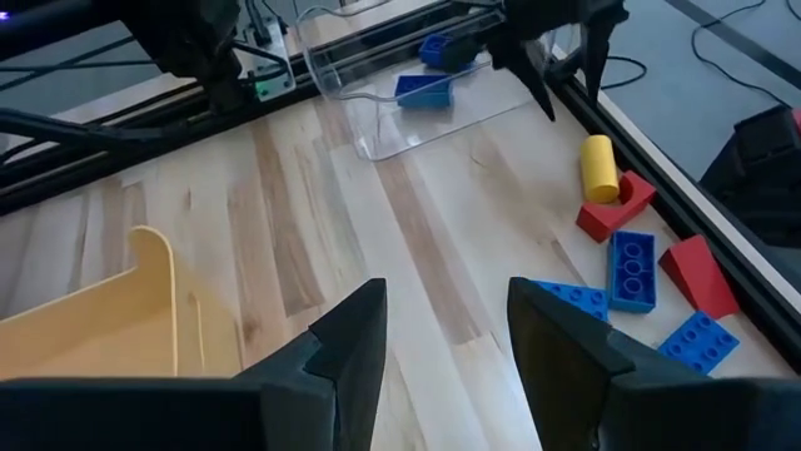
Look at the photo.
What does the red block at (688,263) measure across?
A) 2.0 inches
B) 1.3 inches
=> B
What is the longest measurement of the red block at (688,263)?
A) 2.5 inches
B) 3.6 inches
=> A
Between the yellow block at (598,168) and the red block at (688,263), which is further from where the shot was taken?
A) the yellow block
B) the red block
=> A
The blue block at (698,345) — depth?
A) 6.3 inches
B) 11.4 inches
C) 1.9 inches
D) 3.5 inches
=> B
